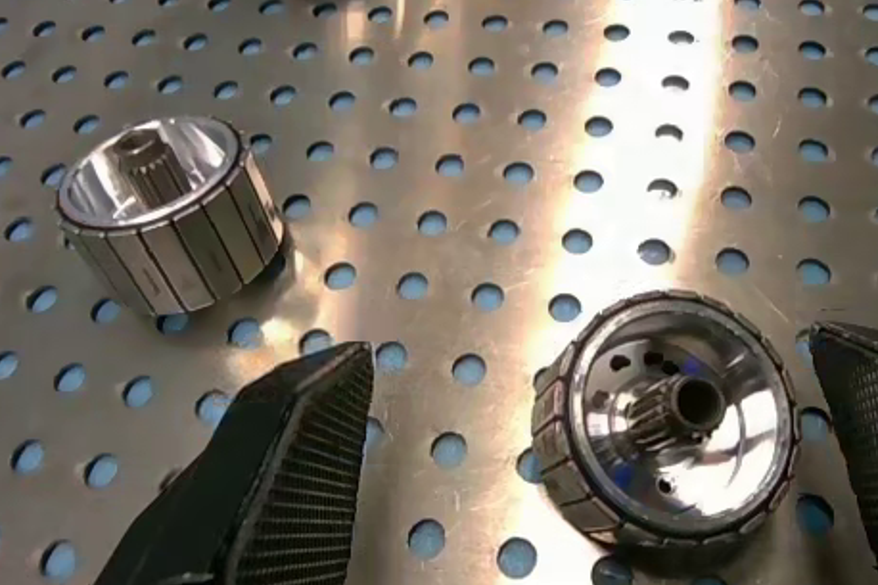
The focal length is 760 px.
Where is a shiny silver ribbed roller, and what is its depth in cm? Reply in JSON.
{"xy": [167, 210], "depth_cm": 13.5}
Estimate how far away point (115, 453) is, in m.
0.132
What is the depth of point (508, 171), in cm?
16.4
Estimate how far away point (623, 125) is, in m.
0.167
